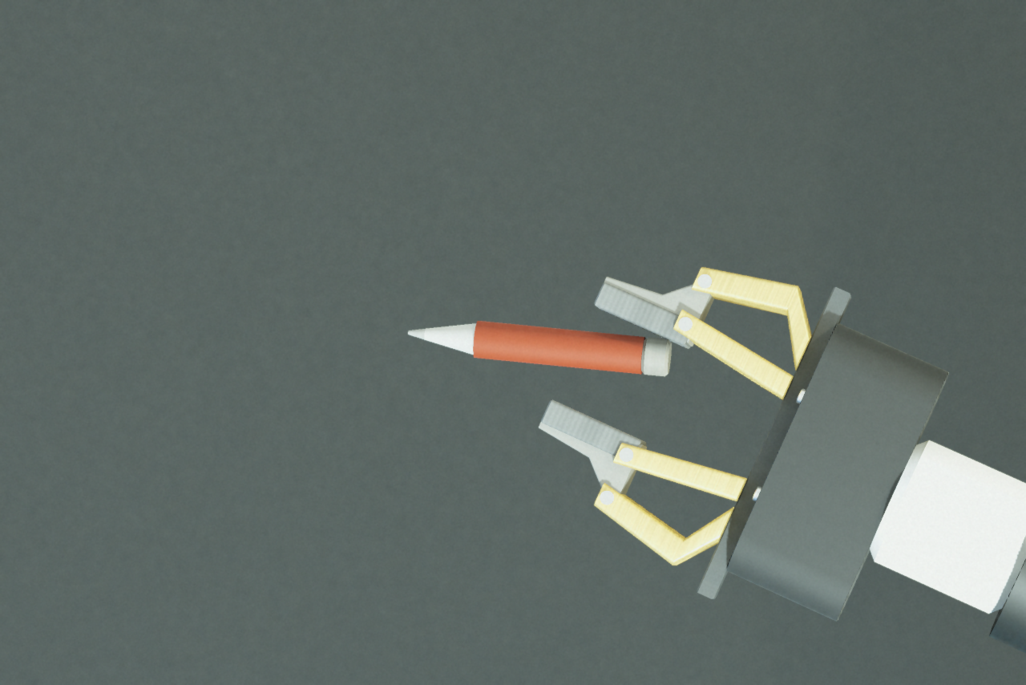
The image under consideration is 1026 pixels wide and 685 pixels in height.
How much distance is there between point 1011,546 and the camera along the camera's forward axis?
1.03 metres

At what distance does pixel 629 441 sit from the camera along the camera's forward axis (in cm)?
106.1

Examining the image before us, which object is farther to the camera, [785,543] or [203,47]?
[203,47]

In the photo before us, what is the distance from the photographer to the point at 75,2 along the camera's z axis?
2.19 m

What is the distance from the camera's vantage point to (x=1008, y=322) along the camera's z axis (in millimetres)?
2191

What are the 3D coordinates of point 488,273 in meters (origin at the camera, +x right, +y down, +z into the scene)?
(-0.016, -0.046, 2.190)

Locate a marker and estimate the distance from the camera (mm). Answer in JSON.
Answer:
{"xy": [555, 346], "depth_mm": 1072}

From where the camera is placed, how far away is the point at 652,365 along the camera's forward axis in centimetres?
106.8

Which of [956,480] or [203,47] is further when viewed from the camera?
[203,47]

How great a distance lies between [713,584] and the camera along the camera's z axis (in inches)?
41.77

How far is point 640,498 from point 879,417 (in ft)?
3.75

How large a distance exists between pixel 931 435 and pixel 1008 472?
0.06m

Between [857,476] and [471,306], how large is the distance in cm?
115.3

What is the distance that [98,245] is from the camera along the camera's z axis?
2190 mm

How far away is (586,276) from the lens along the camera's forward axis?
219.1 cm

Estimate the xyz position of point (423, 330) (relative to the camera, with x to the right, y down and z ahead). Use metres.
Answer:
(-0.029, -0.004, 1.082)

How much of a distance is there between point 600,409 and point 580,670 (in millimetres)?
172

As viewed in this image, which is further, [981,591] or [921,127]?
[921,127]
